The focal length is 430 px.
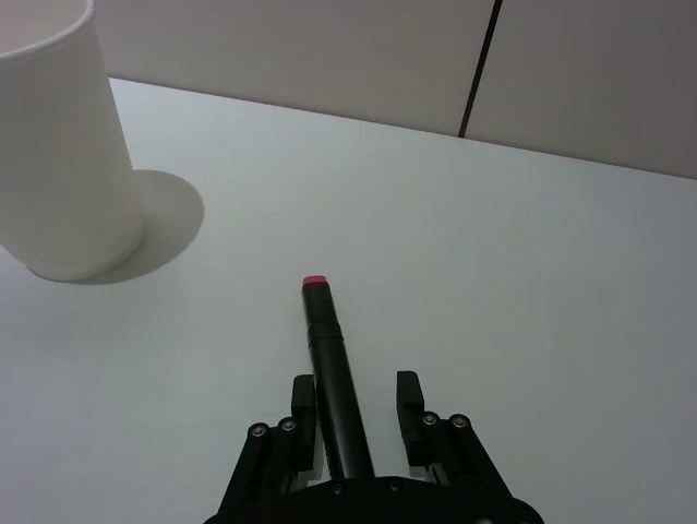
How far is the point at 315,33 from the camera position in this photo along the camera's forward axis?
299 mm

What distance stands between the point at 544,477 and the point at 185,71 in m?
0.364

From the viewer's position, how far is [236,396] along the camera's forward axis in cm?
19.6

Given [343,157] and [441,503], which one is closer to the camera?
[441,503]

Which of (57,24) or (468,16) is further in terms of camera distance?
(468,16)

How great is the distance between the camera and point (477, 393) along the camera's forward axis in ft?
0.660

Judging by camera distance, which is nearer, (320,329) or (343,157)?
(320,329)

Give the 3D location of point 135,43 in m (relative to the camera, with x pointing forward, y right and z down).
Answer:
(0.333, -0.167, -0.172)

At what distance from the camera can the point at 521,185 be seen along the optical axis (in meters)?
0.288

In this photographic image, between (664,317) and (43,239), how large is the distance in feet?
1.044

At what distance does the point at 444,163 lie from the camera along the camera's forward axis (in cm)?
30.3

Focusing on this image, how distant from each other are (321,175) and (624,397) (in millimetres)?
215

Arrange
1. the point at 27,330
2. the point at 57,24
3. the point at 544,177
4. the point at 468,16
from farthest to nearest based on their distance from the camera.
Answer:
the point at 544,177, the point at 468,16, the point at 27,330, the point at 57,24

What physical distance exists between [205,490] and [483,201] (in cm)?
22.4

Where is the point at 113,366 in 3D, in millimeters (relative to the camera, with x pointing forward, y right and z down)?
(204, -112, 50)

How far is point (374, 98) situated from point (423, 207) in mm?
107

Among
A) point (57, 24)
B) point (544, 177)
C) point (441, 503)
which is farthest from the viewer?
point (544, 177)

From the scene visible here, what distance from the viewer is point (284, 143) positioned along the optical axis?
314 millimetres

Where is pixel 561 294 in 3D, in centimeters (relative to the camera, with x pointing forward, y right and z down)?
(23.8, 11.8, 1.8)

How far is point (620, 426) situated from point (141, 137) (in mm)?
343

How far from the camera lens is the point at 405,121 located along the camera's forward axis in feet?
1.100

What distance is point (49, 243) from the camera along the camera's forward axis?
201 mm

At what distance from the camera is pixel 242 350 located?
0.210 m
